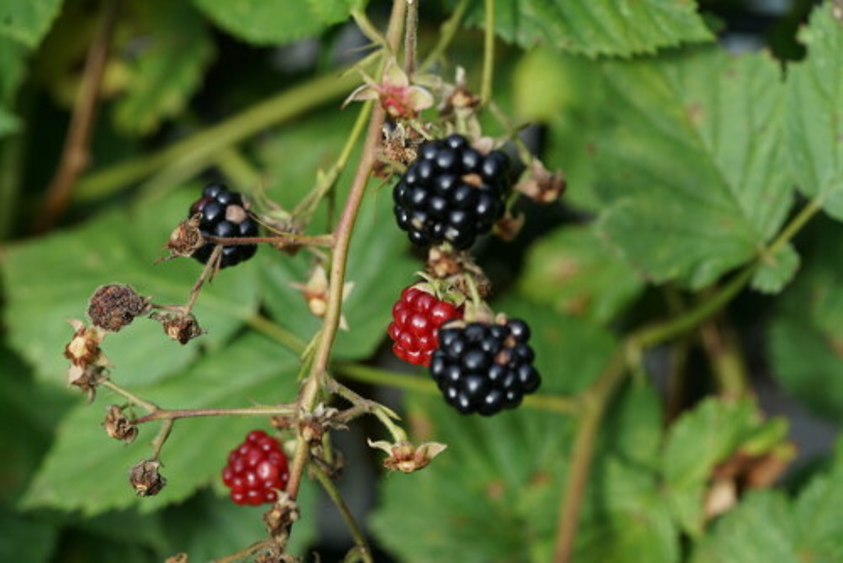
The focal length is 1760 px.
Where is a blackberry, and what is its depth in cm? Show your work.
Pixel: (451, 193)
Edge pixels: (402, 228), (504, 154)
Size in pixels = sqrt((504 - 402)^2 + (228 - 154)^2) = 126 px
Real size: about 2.0 cm
Distance from the camera = focal length * real size / size in pixels = 1760 * 2.0 / 126 = 27.9 cm
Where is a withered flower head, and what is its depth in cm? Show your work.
Pixel: (408, 454)
Edge pixels: (370, 445), (444, 450)
Size in pixels = sqrt((444 - 370)^2 + (450 - 445)^2) = 74 px
Real size: about 1.2 cm
Distance from the camera = focal length * real size / size in pixels = 1760 * 1.2 / 74 = 28.5 cm
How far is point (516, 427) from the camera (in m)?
0.455
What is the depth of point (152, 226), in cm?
44.6
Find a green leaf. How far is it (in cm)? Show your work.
Pixel: (189, 444)
Edge pixels: (24, 504), (297, 359)
Size in pixels = sqrt((297 - 24)^2 + (504 - 359)^2) = 309 px
Real size: about 7.0 cm
Distance from the camera = focal length * real size / size in pixels = 1760 * 7.0 / 309 = 39.9 cm
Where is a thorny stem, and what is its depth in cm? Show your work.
Pixel: (218, 412)
Edge pixels: (132, 422), (295, 408)
Size in pixels = sqrt((295 - 132)^2 + (422 - 408)^2) = 164 px
Real size: about 2.7 cm
Distance from the camera = focal length * real size / size in pixels = 1760 * 2.7 / 164 = 29.0 cm
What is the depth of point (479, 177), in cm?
28.4
